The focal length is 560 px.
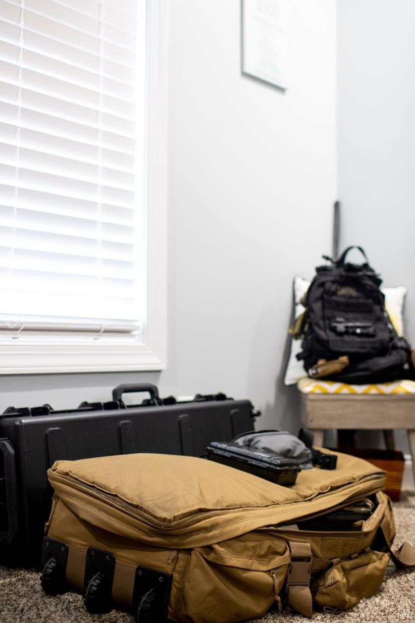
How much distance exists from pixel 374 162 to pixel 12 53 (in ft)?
5.11

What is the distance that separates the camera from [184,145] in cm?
203

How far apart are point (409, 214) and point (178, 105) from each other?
1.06 metres

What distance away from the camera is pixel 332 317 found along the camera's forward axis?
6.62 feet

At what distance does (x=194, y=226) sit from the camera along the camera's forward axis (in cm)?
204

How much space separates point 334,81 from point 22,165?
5.47ft

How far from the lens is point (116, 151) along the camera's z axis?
185cm

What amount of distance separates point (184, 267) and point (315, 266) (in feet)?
2.40

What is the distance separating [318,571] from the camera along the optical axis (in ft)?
3.58

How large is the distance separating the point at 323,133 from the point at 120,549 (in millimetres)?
2121

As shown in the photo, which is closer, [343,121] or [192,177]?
[192,177]

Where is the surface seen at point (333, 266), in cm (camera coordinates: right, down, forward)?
(48, -17, 211)

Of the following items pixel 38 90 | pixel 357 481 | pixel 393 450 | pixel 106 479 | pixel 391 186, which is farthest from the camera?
pixel 391 186

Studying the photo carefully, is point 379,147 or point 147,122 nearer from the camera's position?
point 147,122

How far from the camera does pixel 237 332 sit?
2.14 metres

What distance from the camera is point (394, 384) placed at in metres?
1.94

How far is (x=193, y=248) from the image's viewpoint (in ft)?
6.65

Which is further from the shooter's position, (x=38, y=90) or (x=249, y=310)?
(x=249, y=310)

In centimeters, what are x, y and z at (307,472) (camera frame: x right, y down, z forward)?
(25, 40, 137)

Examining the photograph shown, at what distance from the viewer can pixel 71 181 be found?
5.68 ft

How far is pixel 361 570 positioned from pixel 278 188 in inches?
63.3

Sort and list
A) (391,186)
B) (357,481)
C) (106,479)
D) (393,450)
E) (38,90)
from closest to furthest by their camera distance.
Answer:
(106,479) < (357,481) < (38,90) < (393,450) < (391,186)

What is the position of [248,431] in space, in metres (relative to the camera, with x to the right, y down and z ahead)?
(0.12, 0.36, 1.68)
